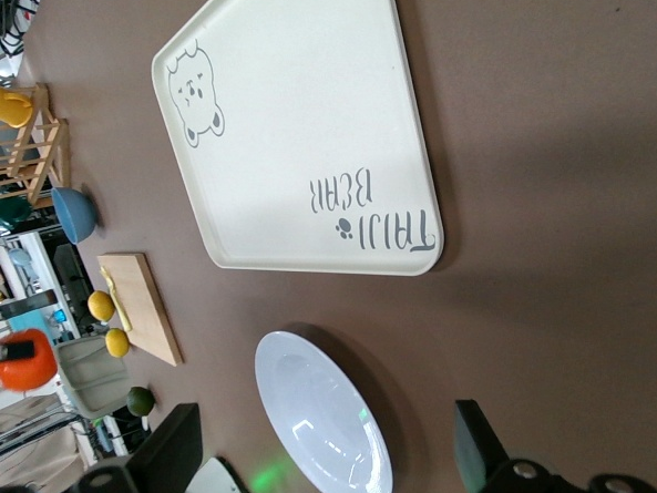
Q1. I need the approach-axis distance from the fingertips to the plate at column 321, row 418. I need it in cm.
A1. Something like 32.5 cm.

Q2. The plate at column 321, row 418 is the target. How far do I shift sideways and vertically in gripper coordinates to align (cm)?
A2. The gripper should go 2.8 cm left and 17.7 cm down.

